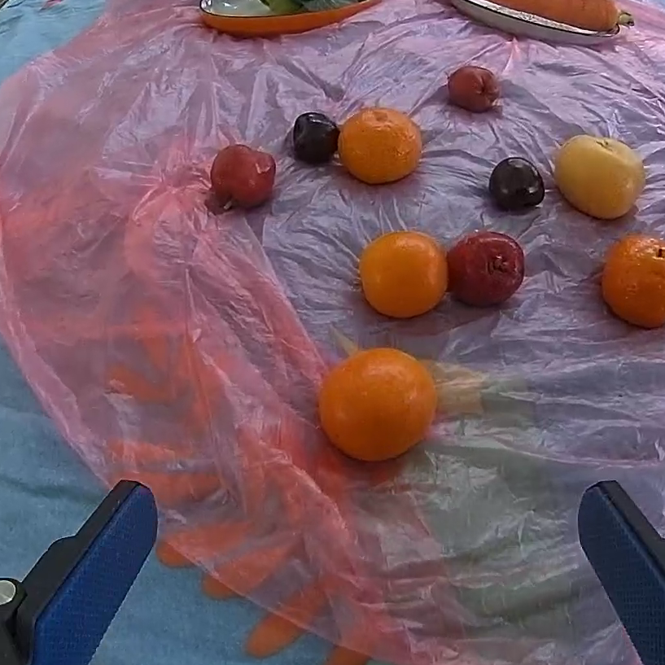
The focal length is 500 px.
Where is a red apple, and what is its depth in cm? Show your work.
Position in the image: (485, 269)
Edges: (448, 271), (525, 267)
Size in the image = sqrt((525 - 448)**2 + (271 - 267)**2) = 77 px
Actual size ~ 3.4 cm
Depth = focal length * actual size / size in the image = 500 * 3.4 / 77 = 22.1 cm
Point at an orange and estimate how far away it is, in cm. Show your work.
Position in the image: (404, 273)
Edges: (359, 282), (447, 266)
Size in the image = sqrt((447 - 359)**2 + (282 - 266)**2) = 89 px
Actual size ~ 3.8 cm
Depth = focal length * actual size / size in the image = 500 * 3.8 / 89 = 21.3 cm
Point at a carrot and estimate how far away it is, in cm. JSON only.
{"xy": [528, 0], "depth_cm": 38.2}
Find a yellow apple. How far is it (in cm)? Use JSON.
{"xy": [599, 175], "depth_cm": 23.5}
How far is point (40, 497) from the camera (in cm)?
15.9
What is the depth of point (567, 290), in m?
0.223
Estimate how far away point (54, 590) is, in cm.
6.4
